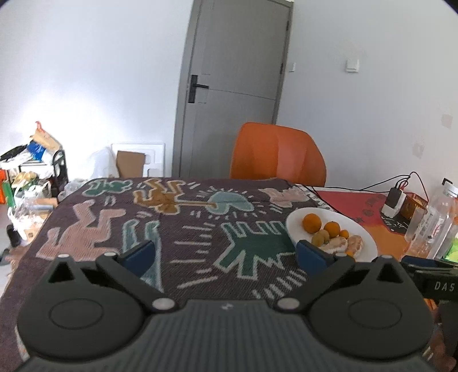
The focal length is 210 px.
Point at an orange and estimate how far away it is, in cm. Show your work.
Location: (311, 222)
Edge pixels: (304, 229), (319, 217)
Apparent span = √((319 - 304)² + (229 - 217)²) = 19 px
Actual span ≈ 4.0 cm
Distance = focal length · actual span / apparent span = 210 · 4.0 / 19 = 44.2 cm
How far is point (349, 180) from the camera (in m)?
1.062
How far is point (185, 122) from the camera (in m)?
1.661
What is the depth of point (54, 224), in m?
0.322
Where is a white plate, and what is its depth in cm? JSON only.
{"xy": [296, 217], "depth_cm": 43.3}
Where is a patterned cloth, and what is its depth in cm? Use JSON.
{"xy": [218, 234], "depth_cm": 39.2}
